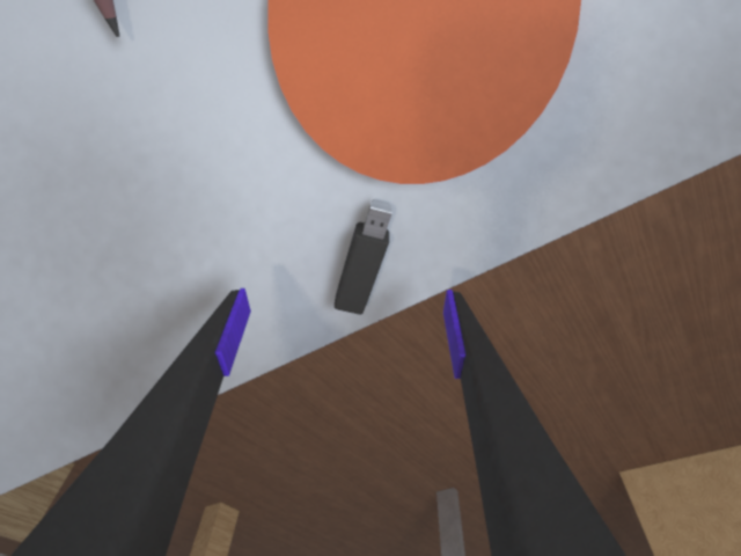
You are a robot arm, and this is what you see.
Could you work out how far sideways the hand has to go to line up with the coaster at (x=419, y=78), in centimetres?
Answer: Close to 2.3 cm right.
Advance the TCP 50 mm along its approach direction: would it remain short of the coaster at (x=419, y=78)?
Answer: nope
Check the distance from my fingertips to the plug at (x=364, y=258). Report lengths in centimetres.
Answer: Roughly 1.9 cm.
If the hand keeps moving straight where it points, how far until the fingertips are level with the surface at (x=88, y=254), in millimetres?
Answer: Close to 31 mm.
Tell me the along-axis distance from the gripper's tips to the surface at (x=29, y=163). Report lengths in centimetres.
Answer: 3.1 cm or so.
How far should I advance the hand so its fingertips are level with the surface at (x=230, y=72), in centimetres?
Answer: Estimated 2.9 cm.
